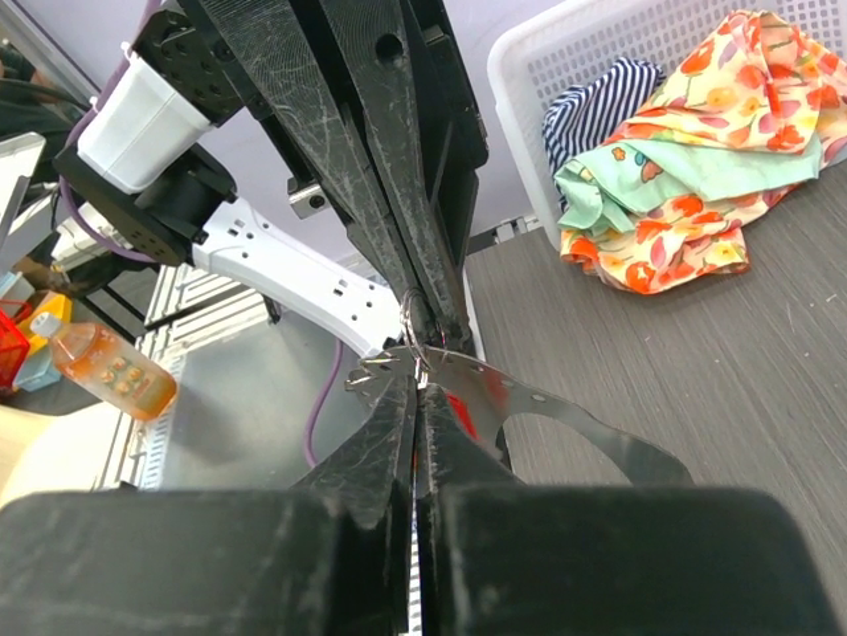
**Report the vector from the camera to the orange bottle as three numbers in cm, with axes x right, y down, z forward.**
-42.7, 4.3, 73.6

